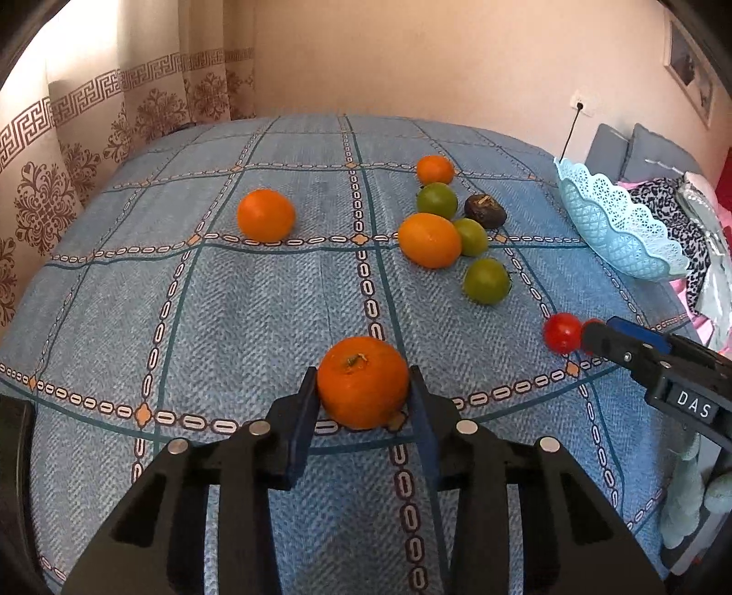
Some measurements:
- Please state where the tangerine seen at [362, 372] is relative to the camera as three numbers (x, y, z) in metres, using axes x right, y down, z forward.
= (0.000, 0.025, 0.100)
